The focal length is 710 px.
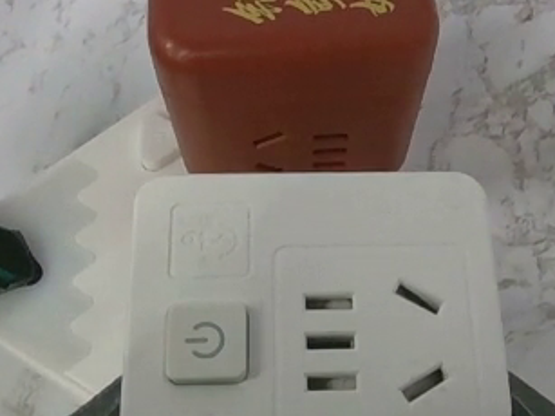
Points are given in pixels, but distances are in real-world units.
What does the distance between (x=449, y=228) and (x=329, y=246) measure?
0.020m

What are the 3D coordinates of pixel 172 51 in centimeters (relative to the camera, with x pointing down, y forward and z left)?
(-2.9, 13.6, 1.9)

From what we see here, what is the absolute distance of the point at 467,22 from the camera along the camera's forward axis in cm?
22.0

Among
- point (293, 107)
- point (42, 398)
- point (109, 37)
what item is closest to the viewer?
point (293, 107)

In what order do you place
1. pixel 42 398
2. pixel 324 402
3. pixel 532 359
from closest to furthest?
pixel 324 402
pixel 532 359
pixel 42 398

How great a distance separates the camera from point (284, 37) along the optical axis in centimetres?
13.3

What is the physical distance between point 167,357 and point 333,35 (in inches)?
2.62

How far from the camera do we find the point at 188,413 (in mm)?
103

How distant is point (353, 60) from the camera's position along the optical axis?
0.445 feet

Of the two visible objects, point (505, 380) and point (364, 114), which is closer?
point (505, 380)

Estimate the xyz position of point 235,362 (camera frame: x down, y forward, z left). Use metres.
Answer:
(0.023, 0.104, 0.006)

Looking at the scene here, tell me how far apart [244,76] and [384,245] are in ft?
0.151

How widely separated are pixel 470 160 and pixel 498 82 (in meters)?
0.025

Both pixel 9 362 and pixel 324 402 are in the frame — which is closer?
pixel 324 402

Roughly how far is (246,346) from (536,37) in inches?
5.82

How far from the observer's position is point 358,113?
15.1 centimetres

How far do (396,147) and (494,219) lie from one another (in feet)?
0.166

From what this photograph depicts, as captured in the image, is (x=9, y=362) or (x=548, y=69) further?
(x=9, y=362)

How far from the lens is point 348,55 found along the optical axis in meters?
0.135

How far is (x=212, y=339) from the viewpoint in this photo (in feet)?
0.347

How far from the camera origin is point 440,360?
0.345ft

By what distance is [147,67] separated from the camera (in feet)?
0.944

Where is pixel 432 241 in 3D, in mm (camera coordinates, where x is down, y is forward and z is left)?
(5, 113, -25)
